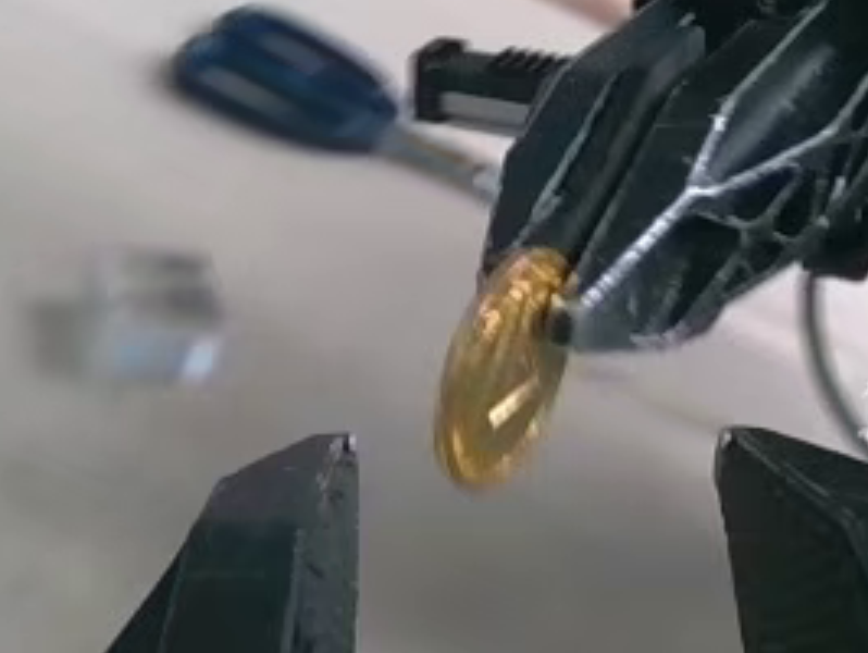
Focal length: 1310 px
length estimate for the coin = 1.0 in.
